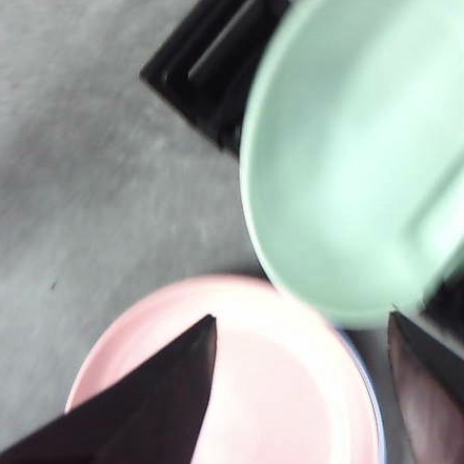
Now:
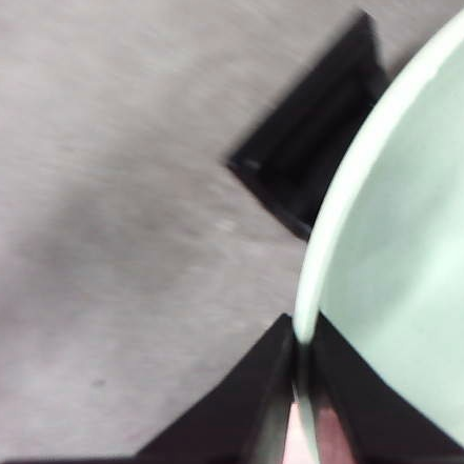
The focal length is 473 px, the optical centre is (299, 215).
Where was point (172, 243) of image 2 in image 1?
[111, 162]
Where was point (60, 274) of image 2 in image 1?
[14, 196]
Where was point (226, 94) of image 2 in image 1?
[156, 26]
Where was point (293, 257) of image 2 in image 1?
[216, 166]
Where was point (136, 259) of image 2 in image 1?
[80, 178]
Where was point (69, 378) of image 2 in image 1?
[27, 284]
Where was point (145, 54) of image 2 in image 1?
out of view
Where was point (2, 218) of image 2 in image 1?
out of view
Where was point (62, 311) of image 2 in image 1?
[18, 228]
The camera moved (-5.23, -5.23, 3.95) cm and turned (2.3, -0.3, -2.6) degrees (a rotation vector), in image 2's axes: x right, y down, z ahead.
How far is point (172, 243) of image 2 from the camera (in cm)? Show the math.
Match in image 1: (111, 162)
Lens distortion: small
Corrected for the turn = (111, 162) rotated by (-2.3, 0.3, 2.6) degrees = (117, 173)
Shift in y = 173 - 243 = -70 px
Pixels from centre = 173 - 215 = -42 px
Depth = (focal length * move down - pixels from centre * move ahead) / shift = (473 * (-5.23) - (-42) * 3.95) / (-70) = (-2473.79 - (-165.9)) / (-70) = -2307.89 / (-70) = 33.0 cm
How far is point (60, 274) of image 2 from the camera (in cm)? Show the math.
Match in image 1: (14, 196)
Lens distortion: small
Corrected for the turn = (14, 196) rotated by (-2.3, 0.3, 2.6) degrees = (18, 202)
Shift in y = 202 - 274 = -72 px
Pixels from centre = 202 - 215 = -13 px
Depth = (focal length * move down - pixels from centre * move ahead) / shift = (473 * (-5.23) - (-13) * 3.95) / (-72) = (-2473.79 - (-51.35)) / (-72) = -2422.44 / (-72) = 33.6 cm
